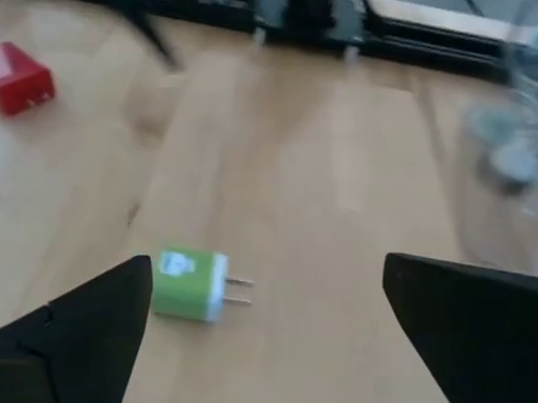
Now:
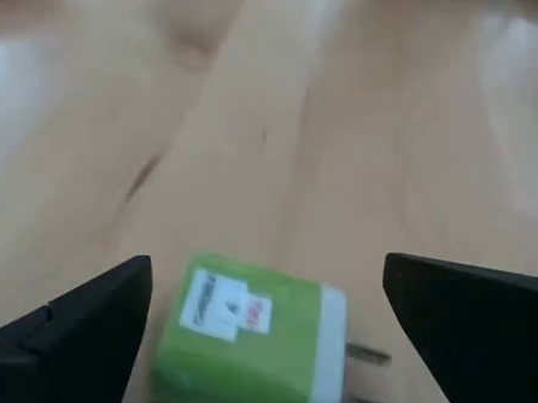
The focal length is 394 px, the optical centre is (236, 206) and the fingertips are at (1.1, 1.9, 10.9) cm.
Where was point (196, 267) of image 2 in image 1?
[163, 250]
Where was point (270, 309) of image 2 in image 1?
[194, 263]
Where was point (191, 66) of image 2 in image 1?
[150, 145]
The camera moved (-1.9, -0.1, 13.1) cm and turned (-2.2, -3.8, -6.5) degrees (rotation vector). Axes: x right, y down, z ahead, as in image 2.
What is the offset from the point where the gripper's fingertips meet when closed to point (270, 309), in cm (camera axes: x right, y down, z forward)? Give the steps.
Same point in image 1: (194, 263)
Lens distortion: small
Without the rotation = (194, 263) rotated by (2.2, 3.8, 6.5) degrees = (215, 244)
Disparity in y = 244 - 309 = -65 px
Pixels from centre = 244 - 206 = 38 px
Depth = (focal length * move down - pixels from centre * move ahead) / disparity = (394 * (-0.1) - 38 * 13.1) / (-65) = (-39.4 - 497.8) / (-65) = -537.2 / (-65) = 8.3 cm
Right of the camera = (x - centre x) * depth / focal length = (270 - 236) * 8.3 / 394 = 0.7 cm
Down from the camera = (y - centre y) * depth / focal length = (309 - 206) * 8.3 / 394 = 2.2 cm
From the fingertips = (right, down, depth) - fingertips = (0.7, 2.2, 8.3) - (1.1, 1.9, 10.9) = (-0.4, 0.3, -2.6) cm
Between the fingers? maybe
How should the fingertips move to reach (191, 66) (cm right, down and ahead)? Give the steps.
Same point in image 1: (150, 145)
Lens distortion: small
Without the rotation = (150, 145) rotated by (2.2, 3.8, 6.5) degrees = (185, 122)
Disparity in y = 122 - 66 = 56 px
Pixels from centre = 122 - 206 = -84 px
Depth = (focal length * move down - pixels from centre * move ahead) / disparity = (394 * (-0.1) - (-84) * 13.1) / 56 = (-39.4 - (-1100.4)) / 56 = 1061 / 56 = 18.9 cm
Right of the camera = (x - centre x) * depth / focal length = (191 - 236) * 18.9 / 394 = -2.2 cm
Down from the camera = (y - centre y) * depth / focal length = (66 - 206) * 18.9 / 394 = -6.7 cm
From the fingertips = (right, down, depth) - fingertips = (-2.2, -6.7, 18.9) - (1.1, 1.9, 10.9) = (-3.3, -8.6, 8.0) cm
Between the fingers? no
